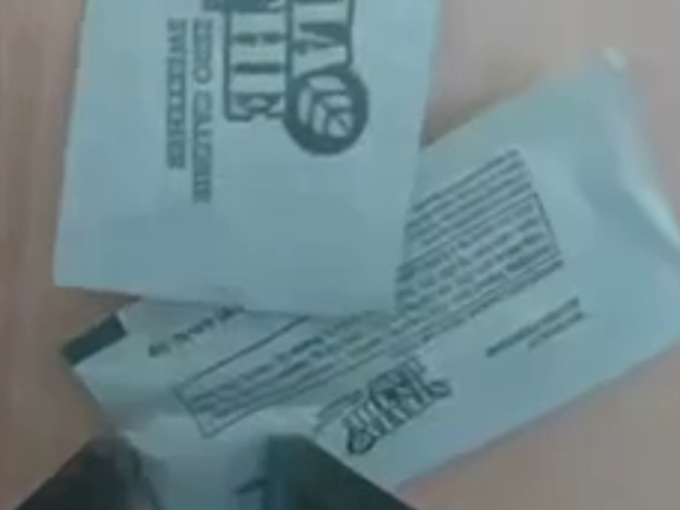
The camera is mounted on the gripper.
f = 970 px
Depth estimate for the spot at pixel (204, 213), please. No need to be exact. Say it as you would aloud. Ten centimetres.
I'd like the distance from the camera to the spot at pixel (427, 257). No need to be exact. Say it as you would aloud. Eleven centimetres.
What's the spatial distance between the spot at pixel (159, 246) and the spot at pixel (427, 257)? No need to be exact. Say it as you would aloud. Three centimetres.
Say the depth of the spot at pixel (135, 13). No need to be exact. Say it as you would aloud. Ten centimetres.
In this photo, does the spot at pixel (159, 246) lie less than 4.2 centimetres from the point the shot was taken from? No.
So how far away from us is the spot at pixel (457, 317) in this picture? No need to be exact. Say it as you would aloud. Eleven centimetres.
